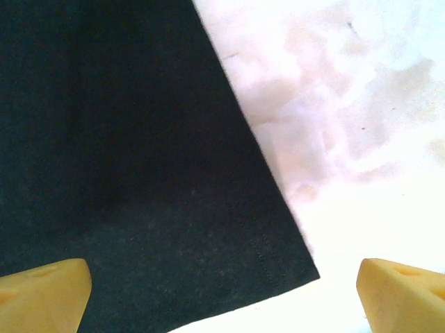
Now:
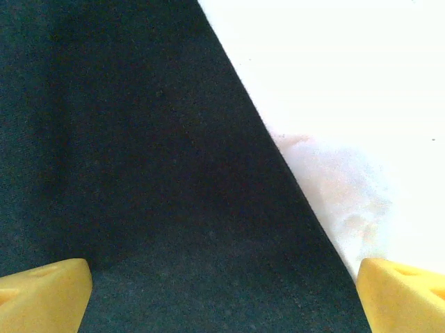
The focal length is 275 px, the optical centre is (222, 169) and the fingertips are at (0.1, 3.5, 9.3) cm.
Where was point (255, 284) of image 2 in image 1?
[225, 236]
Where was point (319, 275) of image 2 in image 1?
[276, 231]
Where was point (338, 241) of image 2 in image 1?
[292, 203]
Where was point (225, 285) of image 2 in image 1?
[201, 236]
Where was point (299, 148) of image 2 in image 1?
[267, 125]
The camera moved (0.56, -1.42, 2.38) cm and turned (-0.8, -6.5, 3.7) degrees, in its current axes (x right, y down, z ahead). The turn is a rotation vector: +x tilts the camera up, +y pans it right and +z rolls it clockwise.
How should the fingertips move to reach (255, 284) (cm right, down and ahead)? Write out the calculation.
In image 1: (225, 236)
Lens distortion: small
Without the rotation = (225, 236) rotated by (0.8, 6.5, -3.7) degrees = (261, 231)
Disparity in y = 231 - 284 = -53 px
Pixels from centre = 231 - 169 = 62 px
Depth = (focal length * move down - pixels from centre * move ahead) / disparity = (275 * (-1.42) - 62 * 2.38) / (-53) = (-390.5 - 147.56) / (-53) = -538.06 / (-53) = 10.2 cm
Right of the camera = (x - centre x) * depth / focal length = (255 - 222) * 10.2 / 275 = 1.2 cm
Down from the camera = (y - centre y) * depth / focal length = (284 - 169) * 10.2 / 275 = 4.3 cm
From the fingertips = (right, down, depth) - fingertips = (1.2, 4.3, 10.2) - (0.1, 3.5, 9.3) = (1.1, 0.8, 0.9) cm
If I closed now, would that point be between the fingertips? maybe
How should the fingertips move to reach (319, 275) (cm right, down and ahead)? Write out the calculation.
In image 1: (276, 231)
Lens distortion: small
Without the rotation = (276, 231) rotated by (0.8, 6.5, -3.7) degrees = (313, 224)
Disparity in y = 224 - 275 = -51 px
Pixels from centre = 224 - 169 = 55 px
Depth = (focal length * move down - pixels from centre * move ahead) / disparity = (275 * (-1.42) - 55 * 2.38) / (-51) = (-390.5 - 130.9) / (-51) = -521.4 / (-51) = 10.2 cm
Right of the camera = (x - centre x) * depth / focal length = (319 - 222) * 10.2 / 275 = 3.6 cm
Down from the camera = (y - centre y) * depth / focal length = (275 - 169) * 10.2 / 275 = 3.9 cm
From the fingertips = (right, down, depth) - fingertips = (3.6, 3.9, 10.2) - (0.1, 3.5, 9.3) = (3.5, 0.4, 0.9) cm
If I closed now, would that point be between the fingertips? maybe
